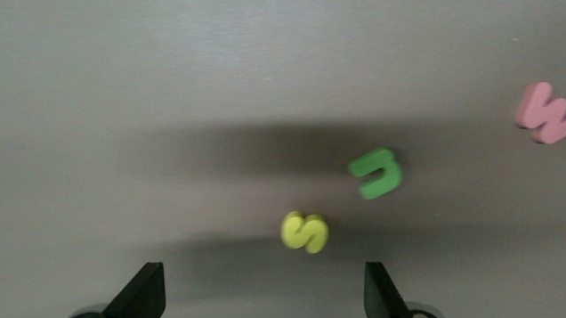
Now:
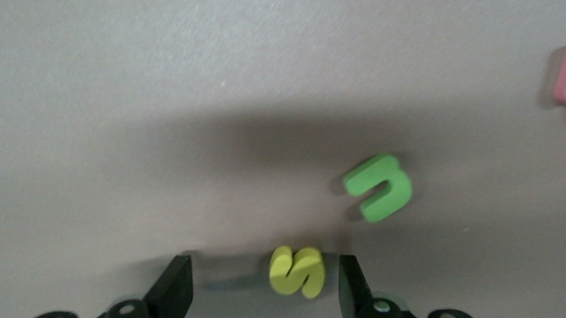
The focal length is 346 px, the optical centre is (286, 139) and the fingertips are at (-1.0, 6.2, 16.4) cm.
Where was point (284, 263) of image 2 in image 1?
[295, 223]
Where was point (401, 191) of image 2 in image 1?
[393, 178]
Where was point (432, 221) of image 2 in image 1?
[415, 204]
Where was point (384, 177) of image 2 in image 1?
[380, 165]
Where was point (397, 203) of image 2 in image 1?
[388, 186]
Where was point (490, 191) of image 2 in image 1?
[463, 186]
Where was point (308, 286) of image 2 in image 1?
[312, 243]
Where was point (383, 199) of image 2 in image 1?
[377, 183]
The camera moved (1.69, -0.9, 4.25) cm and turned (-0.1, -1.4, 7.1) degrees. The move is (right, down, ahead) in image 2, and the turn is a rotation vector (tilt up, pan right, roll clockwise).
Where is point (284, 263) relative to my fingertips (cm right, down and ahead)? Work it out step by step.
In image 1: (295, 223)
Lens distortion: small
With the camera's turn undone = (295, 223) rotated by (0.1, 1.4, -7.1) degrees = (314, 220)
Shift in y = 220 − 263 = -43 px
Pixels from centre = 220 − 139 = 81 px
Depth = (focal length × move down − pixels from centre × move ahead) / shift = (346 × (-0.9) − 81 × 4.25) / (-43) = (-311.4 − 344.25) / (-43) = -655.65 / (-43) = 15.2 cm
Right of the camera = (x − centre x) × depth / focal length = (284 − 286) × 15.2 / 346 = -0.1 cm
Down from the camera = (y − centre y) × depth / focal length = (263 − 139) × 15.2 / 346 = 5.4 cm
From the fingertips = (right, down, depth) − fingertips = (-0.1, 5.4, 15.2) − (-1.0, 6.2, 16.4) = (0.9, -0.8, -1.2) cm
Would closing now pinch that exact spot? yes
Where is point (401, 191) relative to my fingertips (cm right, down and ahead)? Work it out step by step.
In image 1: (393, 178)
Lens distortion: small
With the camera's turn undone = (393, 178) rotated by (0.1, 1.4, -7.1) degrees = (406, 164)
Shift in y = 164 − 191 = -27 px
Pixels from centre = 164 − 139 = 25 px
Depth = (focal length × move down − pixels from centre × move ahead) / shift = (346 × (-0.9) − 25 × 4.25) / (-27) = (-311.4 − 106.25) / (-27) = -417.65 / (-27) = 15.5 cm
Right of the camera = (x − centre x) × depth / focal length = (401 − 286) × 15.5 / 346 = 5.2 cm
Down from the camera = (y − centre y) × depth / focal length = (191 − 139) × 15.5 / 346 = 2.3 cm
From the fingertips = (right, down, depth) − fingertips = (5.2, 2.3, 15.5) − (-1.0, 6.2, 16.4) = (6.2, -3.9, -0.9) cm
Would closing now pinch that exact spot? no
